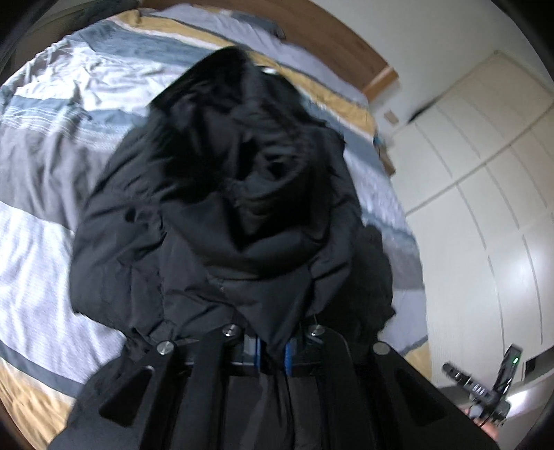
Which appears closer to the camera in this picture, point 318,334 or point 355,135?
point 318,334

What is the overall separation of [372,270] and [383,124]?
1.803 meters

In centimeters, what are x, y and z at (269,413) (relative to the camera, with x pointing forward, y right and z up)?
(10.1, -0.3, -11.7)

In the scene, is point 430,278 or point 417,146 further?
point 417,146

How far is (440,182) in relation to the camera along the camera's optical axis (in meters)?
1.181

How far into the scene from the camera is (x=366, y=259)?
0.368m

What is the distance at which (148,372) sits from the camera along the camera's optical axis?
0.161 feet

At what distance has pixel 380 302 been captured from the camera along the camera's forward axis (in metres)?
0.352

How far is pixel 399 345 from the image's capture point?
0.442 m

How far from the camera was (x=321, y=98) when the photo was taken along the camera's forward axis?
987 millimetres

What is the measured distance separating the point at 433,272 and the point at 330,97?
1.293 metres

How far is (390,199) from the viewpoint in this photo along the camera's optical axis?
0.821 meters

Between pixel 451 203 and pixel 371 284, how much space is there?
1.317 meters

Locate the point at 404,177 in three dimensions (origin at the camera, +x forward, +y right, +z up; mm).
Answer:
(1498, 1089, 466)

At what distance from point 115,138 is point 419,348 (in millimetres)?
969

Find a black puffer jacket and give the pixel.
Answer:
(222, 242)

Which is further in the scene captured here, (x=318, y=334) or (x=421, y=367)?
(x=421, y=367)

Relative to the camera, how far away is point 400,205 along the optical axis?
0.851 m
